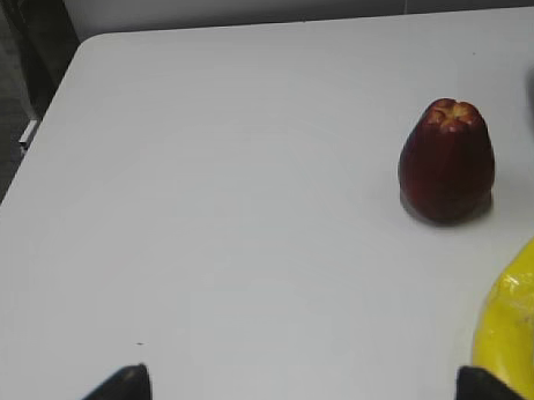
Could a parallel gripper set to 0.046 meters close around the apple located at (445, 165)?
No.
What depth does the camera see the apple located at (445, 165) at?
0.415 meters.
